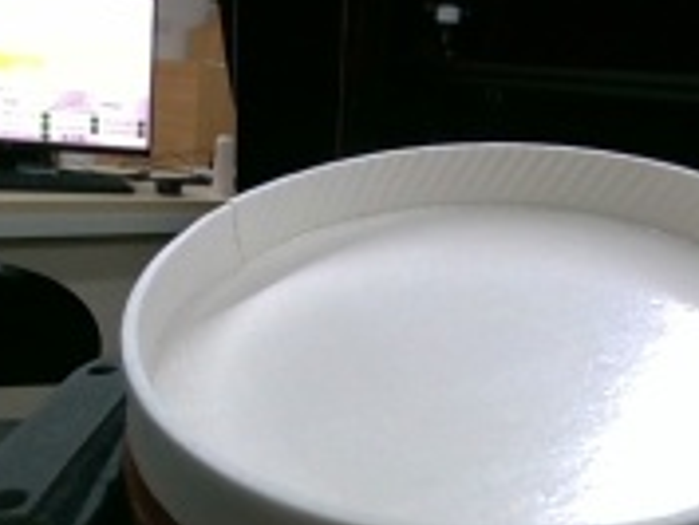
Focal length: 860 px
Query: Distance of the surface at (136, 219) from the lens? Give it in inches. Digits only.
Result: 68.4
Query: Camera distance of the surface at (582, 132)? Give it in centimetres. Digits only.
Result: 127.5
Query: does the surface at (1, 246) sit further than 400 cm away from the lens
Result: Nope.
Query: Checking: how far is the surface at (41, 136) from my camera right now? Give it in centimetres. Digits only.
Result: 188.8
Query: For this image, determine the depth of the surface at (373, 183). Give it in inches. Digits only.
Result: 4.4
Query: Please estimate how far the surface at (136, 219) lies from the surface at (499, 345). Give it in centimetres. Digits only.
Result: 171.2
